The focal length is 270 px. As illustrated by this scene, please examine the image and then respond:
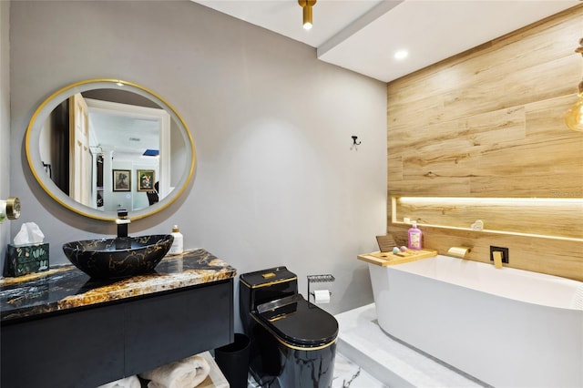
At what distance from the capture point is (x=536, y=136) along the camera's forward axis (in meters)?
2.13

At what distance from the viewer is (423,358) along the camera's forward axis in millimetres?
2080

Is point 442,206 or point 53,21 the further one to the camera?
point 442,206

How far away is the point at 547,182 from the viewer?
207 centimetres

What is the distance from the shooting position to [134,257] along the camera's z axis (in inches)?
48.1

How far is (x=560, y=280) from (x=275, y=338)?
203cm

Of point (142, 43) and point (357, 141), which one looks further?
point (357, 141)

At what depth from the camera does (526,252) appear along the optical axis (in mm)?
2162

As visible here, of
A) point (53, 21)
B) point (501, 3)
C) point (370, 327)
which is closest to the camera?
point (53, 21)

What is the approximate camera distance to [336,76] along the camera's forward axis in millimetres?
2730

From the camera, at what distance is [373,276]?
2500mm

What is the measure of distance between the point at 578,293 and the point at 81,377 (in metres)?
2.83

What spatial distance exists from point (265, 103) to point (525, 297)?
98.2 inches

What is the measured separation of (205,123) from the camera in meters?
1.99

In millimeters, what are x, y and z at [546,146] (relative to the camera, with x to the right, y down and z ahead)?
(1937, -364, 2080)

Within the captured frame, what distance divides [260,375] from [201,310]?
3.00 feet

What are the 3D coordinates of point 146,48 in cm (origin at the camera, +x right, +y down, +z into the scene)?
(-95, -95, 178)

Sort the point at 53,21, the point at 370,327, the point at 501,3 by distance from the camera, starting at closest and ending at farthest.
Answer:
the point at 53,21, the point at 501,3, the point at 370,327

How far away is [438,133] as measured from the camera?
2754mm

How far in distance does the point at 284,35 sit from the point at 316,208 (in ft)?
5.07

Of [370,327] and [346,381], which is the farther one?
[370,327]

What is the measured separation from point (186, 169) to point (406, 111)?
7.90ft

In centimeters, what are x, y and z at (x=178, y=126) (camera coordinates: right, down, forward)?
(-77, -46, 186)
